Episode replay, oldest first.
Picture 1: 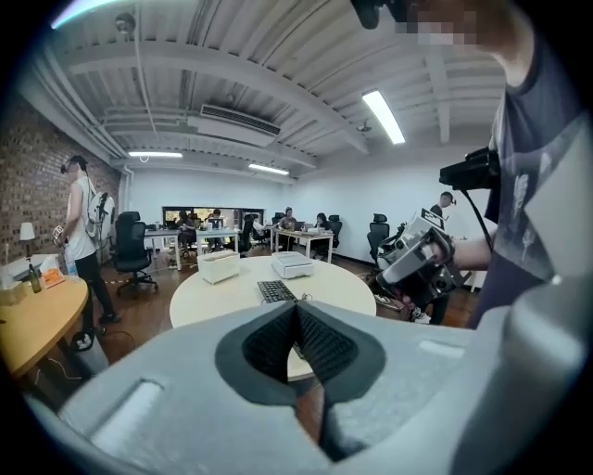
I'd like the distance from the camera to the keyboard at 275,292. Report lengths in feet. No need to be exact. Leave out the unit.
2
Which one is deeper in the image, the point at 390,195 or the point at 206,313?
point at 390,195
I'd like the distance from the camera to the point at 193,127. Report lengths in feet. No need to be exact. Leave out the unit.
6
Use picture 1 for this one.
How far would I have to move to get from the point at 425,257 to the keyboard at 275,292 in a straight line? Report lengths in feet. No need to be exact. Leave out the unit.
2
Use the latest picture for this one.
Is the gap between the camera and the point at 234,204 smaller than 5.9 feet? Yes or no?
no
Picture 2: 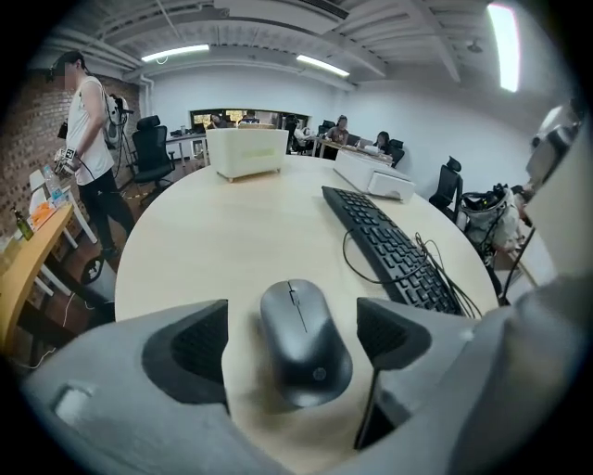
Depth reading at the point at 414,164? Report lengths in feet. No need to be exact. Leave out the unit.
7
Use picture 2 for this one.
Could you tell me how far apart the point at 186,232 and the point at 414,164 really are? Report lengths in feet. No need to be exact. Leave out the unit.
11
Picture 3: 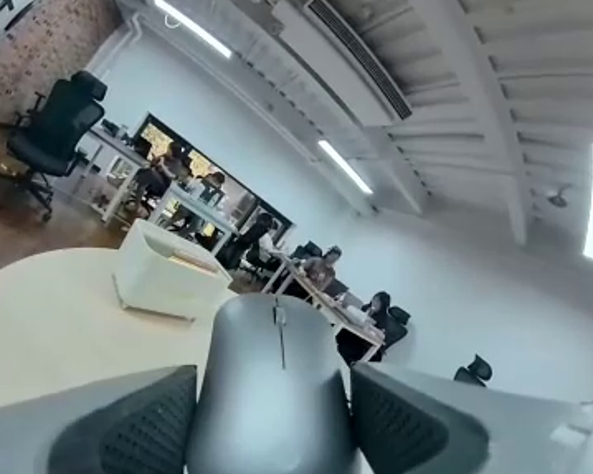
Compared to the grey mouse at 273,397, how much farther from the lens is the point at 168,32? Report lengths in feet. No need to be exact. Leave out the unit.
9
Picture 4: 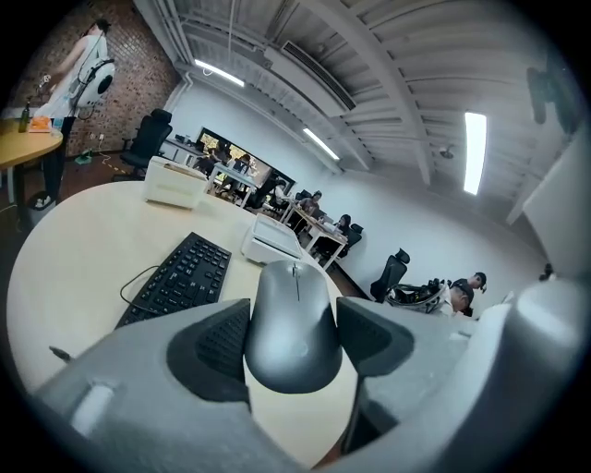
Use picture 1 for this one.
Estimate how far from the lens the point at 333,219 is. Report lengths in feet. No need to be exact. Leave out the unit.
12
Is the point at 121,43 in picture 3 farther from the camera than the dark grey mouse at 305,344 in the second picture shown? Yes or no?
yes
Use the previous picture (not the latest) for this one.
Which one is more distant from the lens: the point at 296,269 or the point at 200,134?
point at 200,134
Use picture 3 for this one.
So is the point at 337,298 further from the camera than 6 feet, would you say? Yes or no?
yes
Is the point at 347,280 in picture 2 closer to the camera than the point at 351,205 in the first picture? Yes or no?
yes
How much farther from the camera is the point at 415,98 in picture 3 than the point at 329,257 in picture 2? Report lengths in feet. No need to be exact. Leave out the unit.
7
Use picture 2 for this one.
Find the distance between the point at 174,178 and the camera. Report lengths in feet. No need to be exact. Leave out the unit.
7
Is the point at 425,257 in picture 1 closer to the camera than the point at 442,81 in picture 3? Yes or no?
yes
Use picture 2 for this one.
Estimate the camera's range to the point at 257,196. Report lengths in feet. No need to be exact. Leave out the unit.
1
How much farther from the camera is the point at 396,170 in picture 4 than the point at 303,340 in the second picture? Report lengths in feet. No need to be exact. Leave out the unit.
9
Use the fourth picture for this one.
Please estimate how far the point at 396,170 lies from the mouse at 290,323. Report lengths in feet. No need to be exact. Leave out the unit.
13
